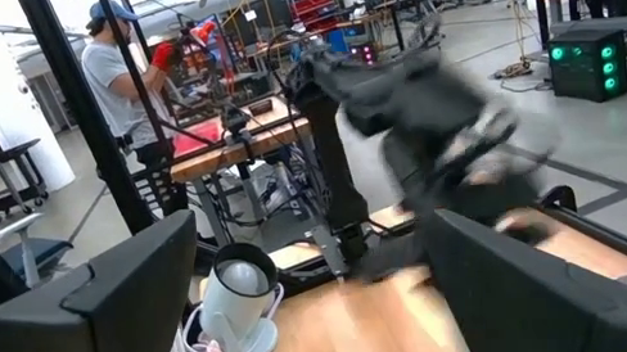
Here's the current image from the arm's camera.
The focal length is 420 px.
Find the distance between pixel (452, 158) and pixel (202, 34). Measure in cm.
227

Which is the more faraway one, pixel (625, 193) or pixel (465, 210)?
pixel (625, 193)

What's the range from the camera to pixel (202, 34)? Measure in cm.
232

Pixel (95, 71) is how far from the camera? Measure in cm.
216

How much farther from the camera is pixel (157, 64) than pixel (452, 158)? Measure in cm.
207

